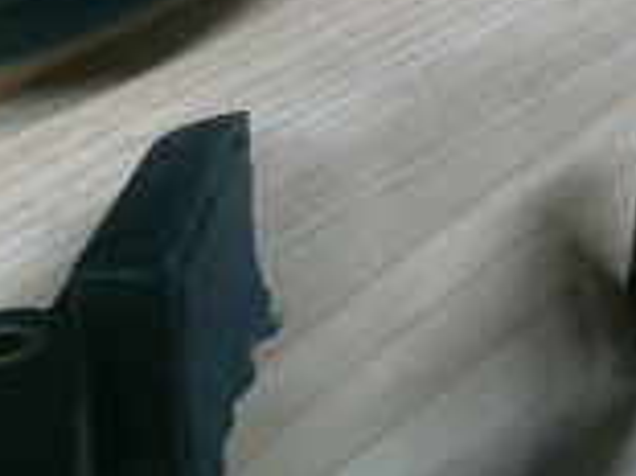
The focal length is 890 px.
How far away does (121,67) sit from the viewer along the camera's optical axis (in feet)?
0.408

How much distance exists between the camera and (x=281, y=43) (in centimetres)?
12.5

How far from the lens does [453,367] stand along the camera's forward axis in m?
0.105

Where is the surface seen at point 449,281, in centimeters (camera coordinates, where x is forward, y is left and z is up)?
(10.9, -1.6, -0.5)

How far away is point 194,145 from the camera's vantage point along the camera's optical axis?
0.088 meters

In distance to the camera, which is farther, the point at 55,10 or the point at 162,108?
the point at 162,108

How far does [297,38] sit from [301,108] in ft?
0.039

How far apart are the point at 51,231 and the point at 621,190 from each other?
0.073 metres

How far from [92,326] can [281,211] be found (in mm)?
47

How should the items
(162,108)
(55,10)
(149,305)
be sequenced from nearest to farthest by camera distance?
1. (149,305)
2. (55,10)
3. (162,108)

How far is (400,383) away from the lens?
0.343 feet

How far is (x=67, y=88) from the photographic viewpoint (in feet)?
0.404

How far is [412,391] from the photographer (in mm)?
104

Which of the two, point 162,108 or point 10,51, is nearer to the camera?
point 10,51

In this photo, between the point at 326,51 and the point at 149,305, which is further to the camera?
the point at 326,51

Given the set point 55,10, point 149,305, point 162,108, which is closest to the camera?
point 149,305

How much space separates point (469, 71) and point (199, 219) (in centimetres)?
6.1

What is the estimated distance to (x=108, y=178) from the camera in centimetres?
11.7

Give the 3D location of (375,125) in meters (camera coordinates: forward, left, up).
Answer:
(0.119, -0.008, 0.015)

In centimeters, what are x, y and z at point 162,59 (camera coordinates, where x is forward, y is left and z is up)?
(12.5, 2.2, 2.5)

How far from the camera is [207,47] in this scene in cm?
12.5

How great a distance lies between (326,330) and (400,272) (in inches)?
0.46
